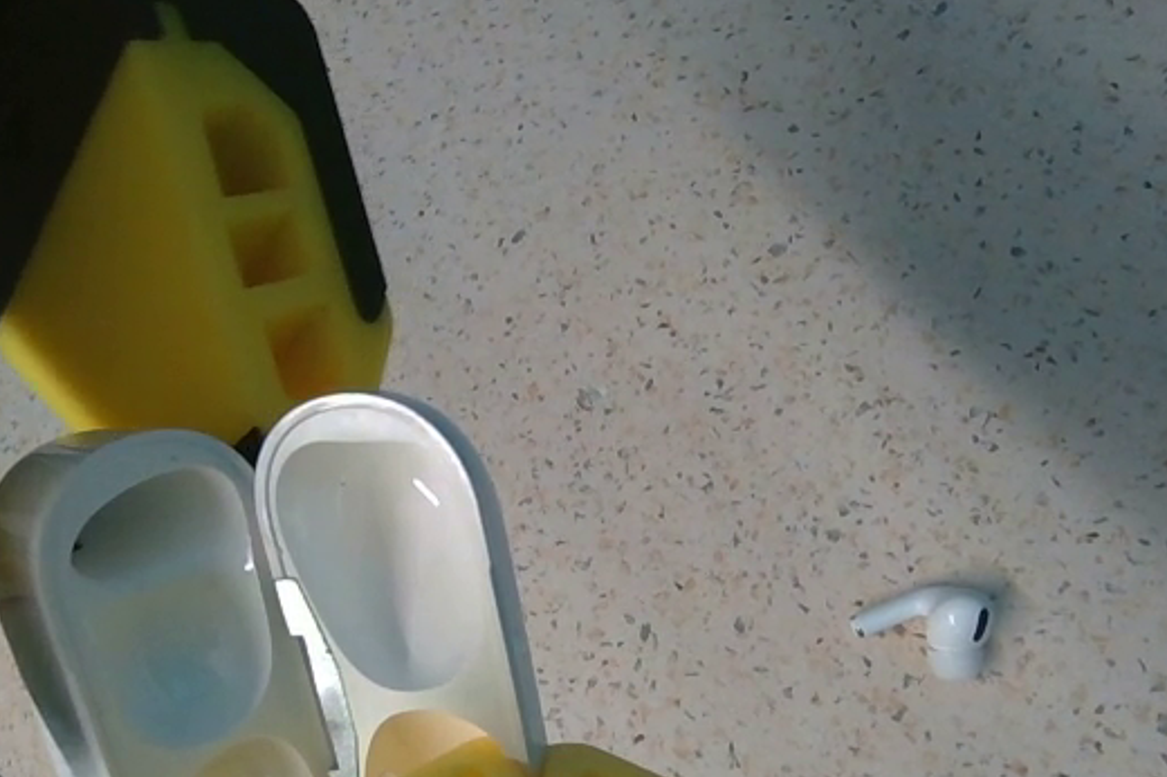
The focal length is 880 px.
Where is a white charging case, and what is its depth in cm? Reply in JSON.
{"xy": [245, 645], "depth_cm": 8.7}
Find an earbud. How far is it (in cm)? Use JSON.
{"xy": [954, 609], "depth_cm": 20.8}
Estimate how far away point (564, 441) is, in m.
0.27
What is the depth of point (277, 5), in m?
0.10
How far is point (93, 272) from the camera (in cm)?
10.1
